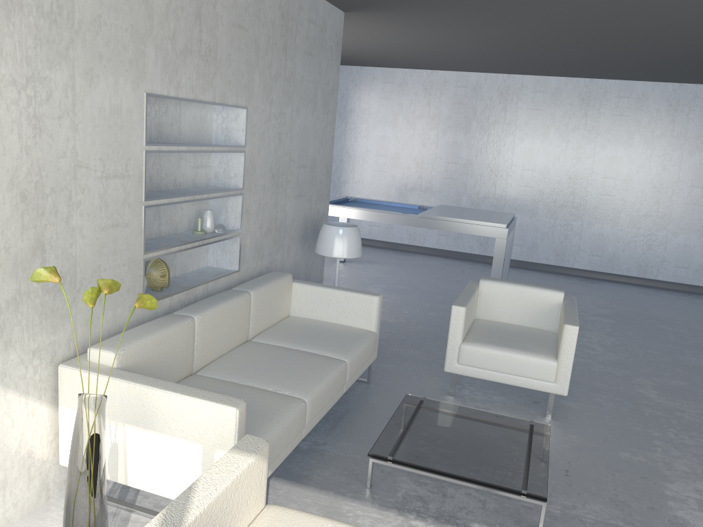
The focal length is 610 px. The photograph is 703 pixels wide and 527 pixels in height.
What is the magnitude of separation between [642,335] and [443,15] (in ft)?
11.0

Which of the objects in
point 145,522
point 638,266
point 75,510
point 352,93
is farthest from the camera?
point 352,93

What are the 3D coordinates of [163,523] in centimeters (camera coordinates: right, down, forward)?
(-46, 64, 151)

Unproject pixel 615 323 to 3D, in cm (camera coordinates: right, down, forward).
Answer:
(256, 58, 591)

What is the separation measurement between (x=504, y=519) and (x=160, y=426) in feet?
4.95

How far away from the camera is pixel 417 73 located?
8.20 metres

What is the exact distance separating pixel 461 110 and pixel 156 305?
6613mm

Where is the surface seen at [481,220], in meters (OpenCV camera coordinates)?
(1.28, -0.42, 5.98)

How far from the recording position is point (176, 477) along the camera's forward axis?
229 cm

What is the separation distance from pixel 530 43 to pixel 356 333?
3.33 m

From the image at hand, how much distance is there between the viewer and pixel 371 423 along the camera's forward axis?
3.42 metres

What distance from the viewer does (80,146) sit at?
2.38 m

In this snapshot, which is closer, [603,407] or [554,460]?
[554,460]

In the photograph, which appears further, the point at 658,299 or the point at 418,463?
the point at 658,299

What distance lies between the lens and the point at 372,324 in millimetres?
3866

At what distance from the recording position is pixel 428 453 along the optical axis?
2757mm

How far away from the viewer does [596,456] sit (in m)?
3.26

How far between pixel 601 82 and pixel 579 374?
4.53 m

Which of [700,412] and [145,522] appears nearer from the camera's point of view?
[145,522]

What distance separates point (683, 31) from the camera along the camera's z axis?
4.38m

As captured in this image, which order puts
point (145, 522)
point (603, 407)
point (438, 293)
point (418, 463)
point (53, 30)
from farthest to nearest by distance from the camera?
point (438, 293) → point (603, 407) → point (418, 463) → point (145, 522) → point (53, 30)

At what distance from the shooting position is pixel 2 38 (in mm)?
1986

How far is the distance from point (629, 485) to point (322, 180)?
9.91 feet
